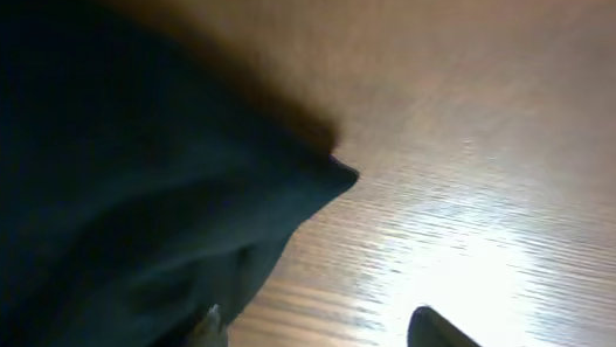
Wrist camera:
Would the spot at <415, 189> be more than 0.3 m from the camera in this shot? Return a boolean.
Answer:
False
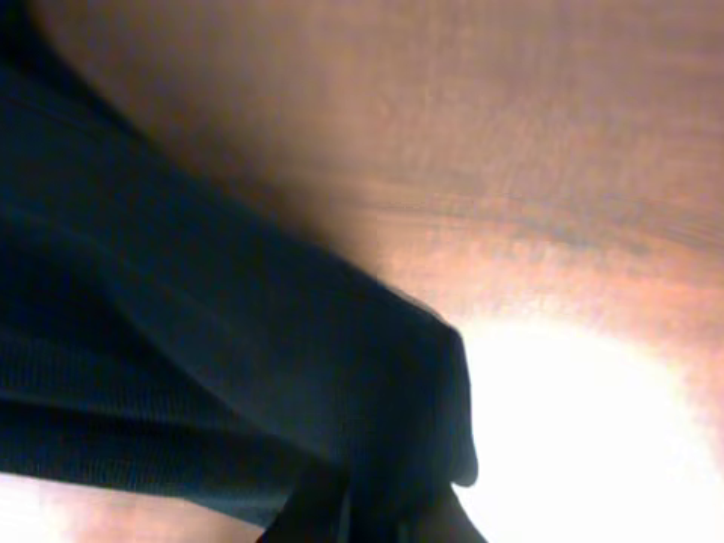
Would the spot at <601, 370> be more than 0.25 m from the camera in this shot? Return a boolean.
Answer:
True
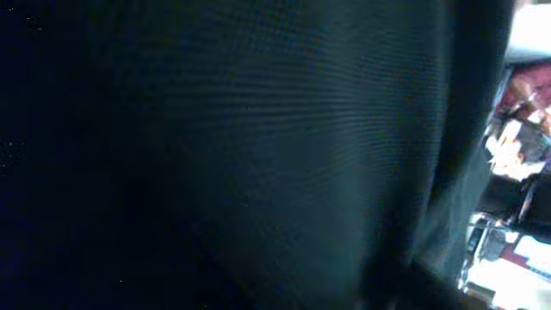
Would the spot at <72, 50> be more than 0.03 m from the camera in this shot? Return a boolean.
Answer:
True
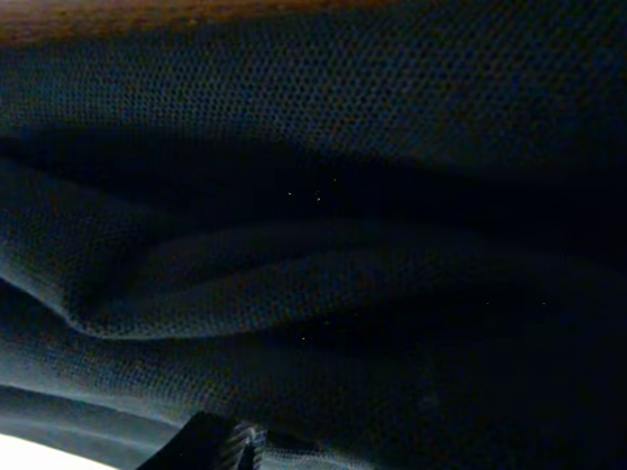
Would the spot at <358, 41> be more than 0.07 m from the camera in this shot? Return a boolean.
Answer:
False
